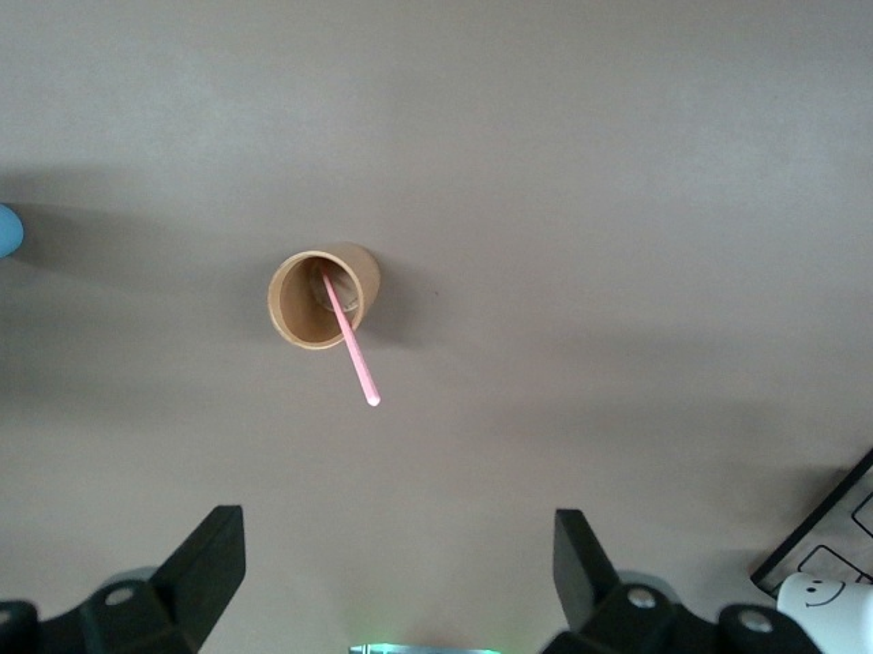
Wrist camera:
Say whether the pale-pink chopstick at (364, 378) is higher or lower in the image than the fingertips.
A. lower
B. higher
B
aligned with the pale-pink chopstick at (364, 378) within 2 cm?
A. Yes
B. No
B
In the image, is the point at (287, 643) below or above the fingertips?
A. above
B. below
B
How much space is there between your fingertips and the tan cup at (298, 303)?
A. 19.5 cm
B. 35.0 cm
B
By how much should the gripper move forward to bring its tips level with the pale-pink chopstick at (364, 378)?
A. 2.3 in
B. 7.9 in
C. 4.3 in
B
